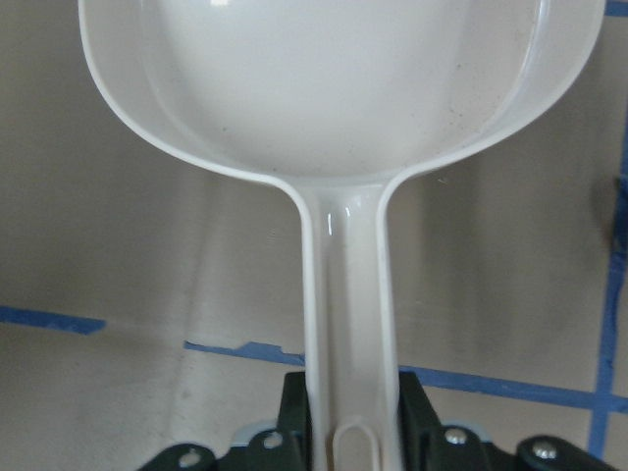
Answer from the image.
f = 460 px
closer one (the point at (x=273, y=251), the point at (x=563, y=35)) ... point at (x=563, y=35)
straight-line distance the point at (x=273, y=251) to the point at (x=563, y=35) (cm) ... 19
nearer to lens (the point at (x=499, y=222) / the point at (x=397, y=180)) ... point at (x=397, y=180)
d(the point at (x=147, y=345), the point at (x=113, y=154)) (cm) ... 13
the point at (x=147, y=345) range from camera (cm) ... 30
3D distance between the point at (x=499, y=222) and the point at (x=119, y=238) (cm) ... 25
depth at the point at (x=113, y=154) (cm) ... 30
the point at (x=119, y=238) range from camera (cm) ... 30
